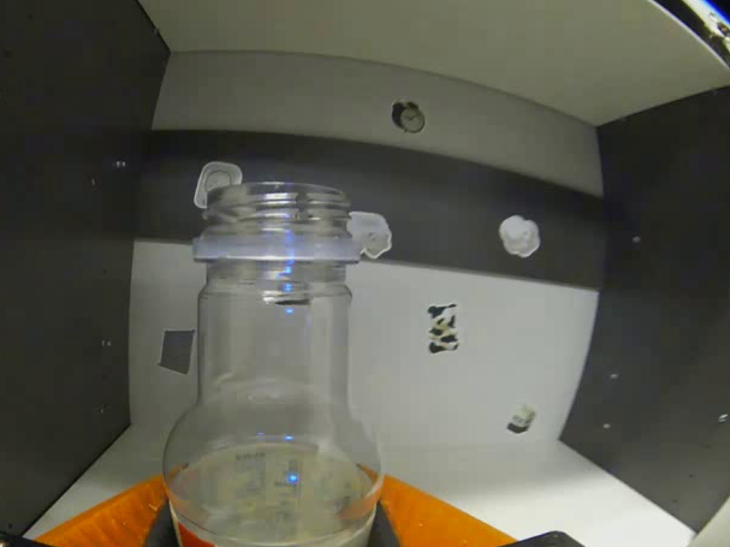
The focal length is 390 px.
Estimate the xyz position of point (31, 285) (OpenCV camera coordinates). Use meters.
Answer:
(-0.172, 0.003, 0.146)

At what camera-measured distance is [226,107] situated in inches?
11.50

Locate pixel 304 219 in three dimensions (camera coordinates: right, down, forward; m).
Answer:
(-0.014, -0.015, 0.089)

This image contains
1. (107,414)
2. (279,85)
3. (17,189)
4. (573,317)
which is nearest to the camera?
(17,189)

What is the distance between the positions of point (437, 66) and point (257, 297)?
1.169 feet

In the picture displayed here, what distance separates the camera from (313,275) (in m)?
0.089

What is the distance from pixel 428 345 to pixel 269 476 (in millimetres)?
263

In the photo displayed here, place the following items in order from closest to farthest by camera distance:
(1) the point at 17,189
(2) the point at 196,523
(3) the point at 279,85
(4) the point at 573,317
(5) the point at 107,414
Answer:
1. (2) the point at 196,523
2. (1) the point at 17,189
3. (5) the point at 107,414
4. (3) the point at 279,85
5. (4) the point at 573,317

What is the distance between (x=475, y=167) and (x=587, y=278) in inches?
7.22

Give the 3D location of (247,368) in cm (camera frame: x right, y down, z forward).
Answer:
(-2.8, 2.6, 8.6)

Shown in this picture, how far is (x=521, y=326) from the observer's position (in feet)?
1.167

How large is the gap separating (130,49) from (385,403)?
0.398 meters

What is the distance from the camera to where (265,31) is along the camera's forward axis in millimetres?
272

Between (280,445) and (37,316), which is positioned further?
(37,316)

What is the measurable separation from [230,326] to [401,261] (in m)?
0.248

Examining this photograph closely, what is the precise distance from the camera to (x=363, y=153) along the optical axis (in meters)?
0.318

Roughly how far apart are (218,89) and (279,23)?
0.090m

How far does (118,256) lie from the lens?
0.252m

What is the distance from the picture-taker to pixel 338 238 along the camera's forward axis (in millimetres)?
93

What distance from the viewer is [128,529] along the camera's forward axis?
0.073 m

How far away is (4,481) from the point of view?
0.330 feet

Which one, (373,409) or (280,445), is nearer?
(280,445)

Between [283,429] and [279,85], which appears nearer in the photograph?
[283,429]
